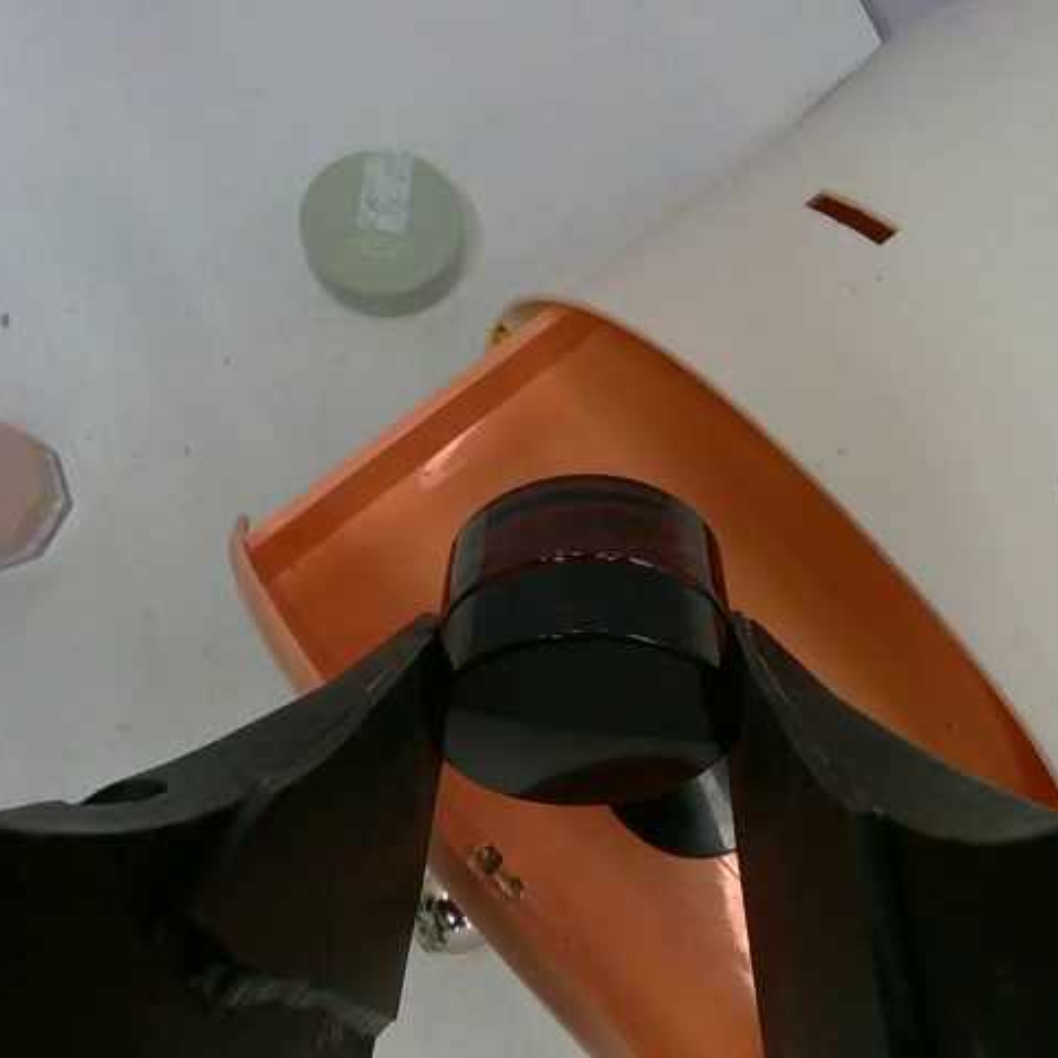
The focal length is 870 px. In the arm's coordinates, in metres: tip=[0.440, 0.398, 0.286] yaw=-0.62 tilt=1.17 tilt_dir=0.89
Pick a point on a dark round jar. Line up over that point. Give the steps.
Dark round jar: at (583, 640)
Where the gripper would land: (590, 637)
Offset right in the picture ≈ -0.005 m
Offset up in the picture ≈ -0.006 m
Picture right, in the arm's axes = (cos(yaw), sin(yaw)) = (cos(-0.62), sin(-0.62)) = (0.814, -0.581)
Picture up, in the arm's axes = (-sin(yaw), cos(yaw)) = (0.581, 0.814)
Move = offset right × picture right + offset up × picture up = -0.005 × (0.814, -0.581) + (-0.006) × (0.581, 0.814) = (-0.008, -0.002) m
Goal = tip + move = (0.440, 0.398) + (-0.008, -0.002) = (0.432, 0.396) m
Length of the move = √((-0.008)² + (-0.002)²) = 0.008 m
Lined up before moving (within 0.02 m)? 0.008 < 0.02, so yes
